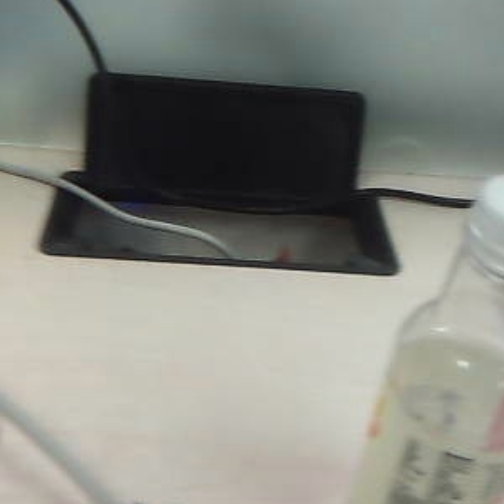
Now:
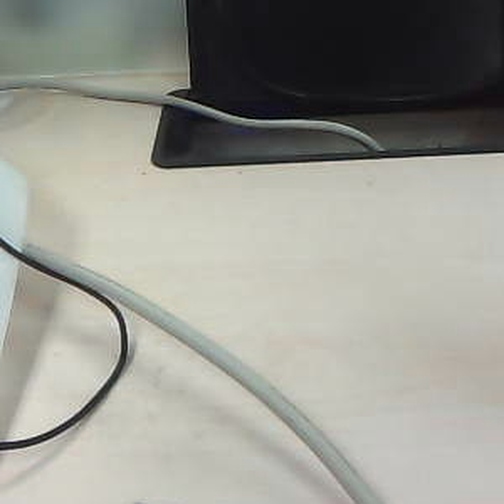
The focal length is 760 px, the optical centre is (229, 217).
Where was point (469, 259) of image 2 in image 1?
[276, 373]
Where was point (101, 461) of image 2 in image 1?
out of view
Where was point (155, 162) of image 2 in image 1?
[39, 247]
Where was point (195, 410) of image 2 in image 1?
[38, 494]
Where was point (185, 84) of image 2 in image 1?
[79, 165]
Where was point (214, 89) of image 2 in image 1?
[103, 174]
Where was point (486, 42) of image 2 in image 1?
[333, 166]
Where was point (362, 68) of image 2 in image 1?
[230, 174]
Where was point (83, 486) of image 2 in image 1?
out of view
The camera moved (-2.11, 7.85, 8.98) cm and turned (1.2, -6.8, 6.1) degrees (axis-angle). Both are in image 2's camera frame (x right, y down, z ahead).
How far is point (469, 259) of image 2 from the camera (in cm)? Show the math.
Same point in image 1: (276, 373)
Lens distortion: small
Corrected for the turn = (276, 373) rotated by (-1.2, 6.8, -6.1) degrees = (386, 381)
Parallax in y = 381 - 259 = 122 px
Pixels from centre = 381 - 217 = 164 px
Depth = (focal length × move down - pixels from centre × move ahead) / parallax = (760 × 7.85 - 164 × 8.98) / 122 = (5966 - 1472.72) / 122 = 4493.28 / 122 = 36.8 cm
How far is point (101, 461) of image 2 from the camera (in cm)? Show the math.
Same point in image 1: out of view, so can't triangulate
Depth by eye ≈ 27.9 cm
